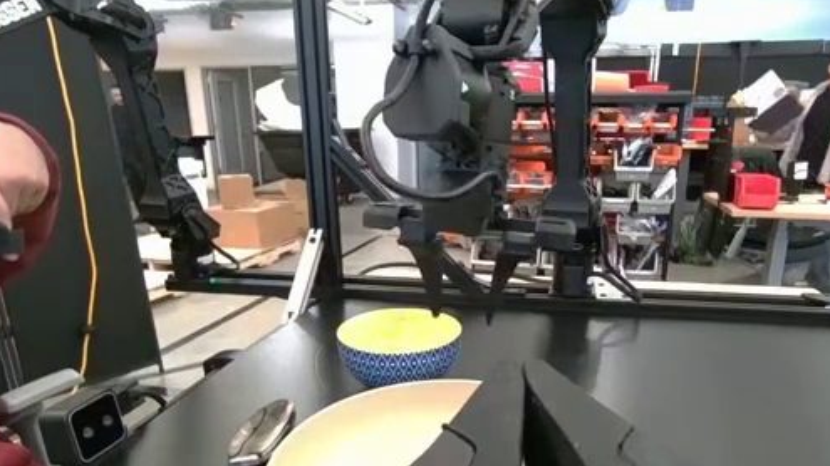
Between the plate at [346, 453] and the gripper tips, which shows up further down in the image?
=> In the image, the plate at [346, 453] appears further down.
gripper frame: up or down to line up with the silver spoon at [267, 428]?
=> Move down.
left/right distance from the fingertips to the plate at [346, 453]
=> I'd say 0.093 m to the left.
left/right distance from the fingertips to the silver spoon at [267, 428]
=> I'd say 0.167 m to the left.
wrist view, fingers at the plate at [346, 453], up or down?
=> Down.
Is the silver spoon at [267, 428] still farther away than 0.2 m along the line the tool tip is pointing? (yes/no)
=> yes
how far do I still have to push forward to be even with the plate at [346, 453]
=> Looks like 0.217 m.
